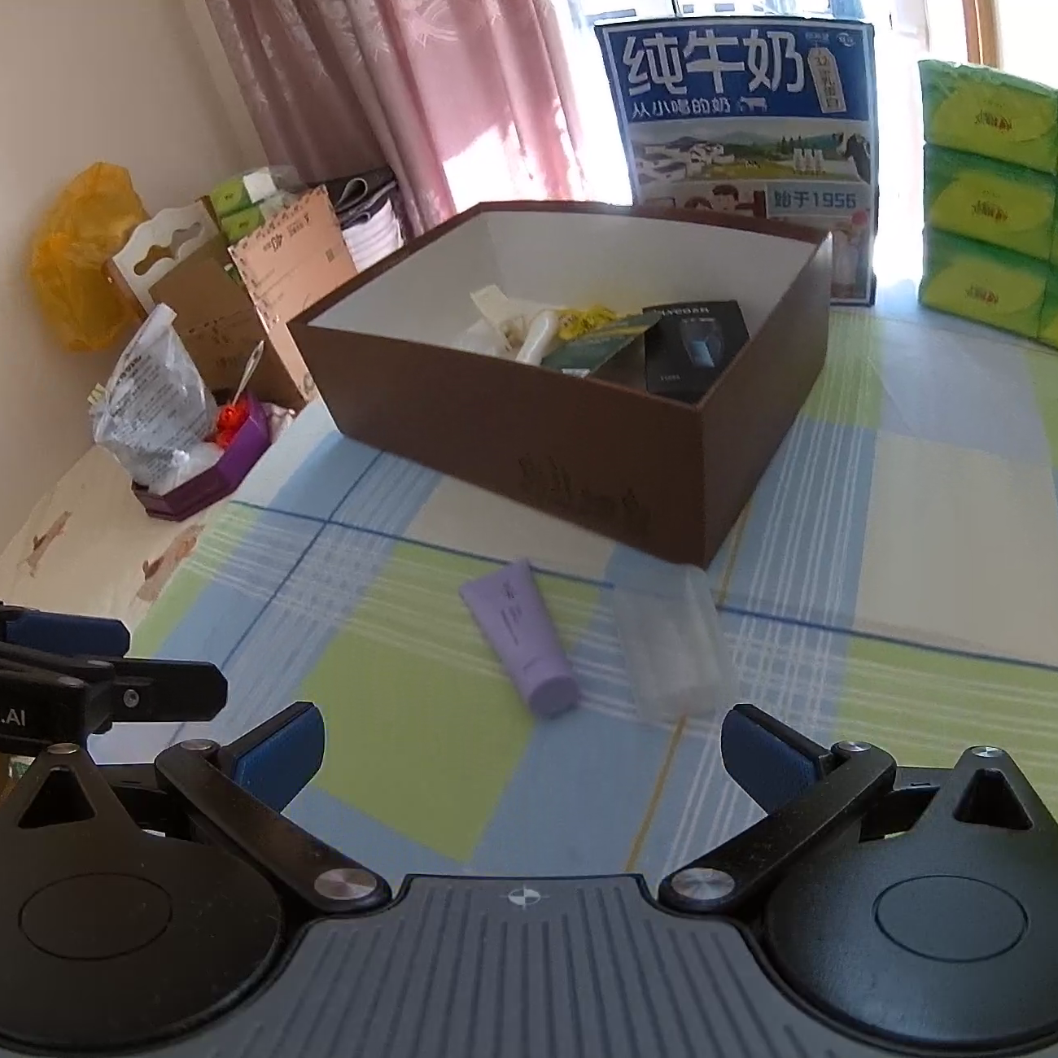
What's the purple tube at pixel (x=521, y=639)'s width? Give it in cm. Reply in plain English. 3.5 centimetres wide.
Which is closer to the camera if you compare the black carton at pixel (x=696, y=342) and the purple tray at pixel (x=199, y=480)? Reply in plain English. I'd say the black carton.
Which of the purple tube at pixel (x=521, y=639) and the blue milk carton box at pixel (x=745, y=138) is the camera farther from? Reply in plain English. It's the blue milk carton box.
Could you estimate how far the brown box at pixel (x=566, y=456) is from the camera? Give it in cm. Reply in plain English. The brown box at pixel (x=566, y=456) sits about 33.1 centimetres away.
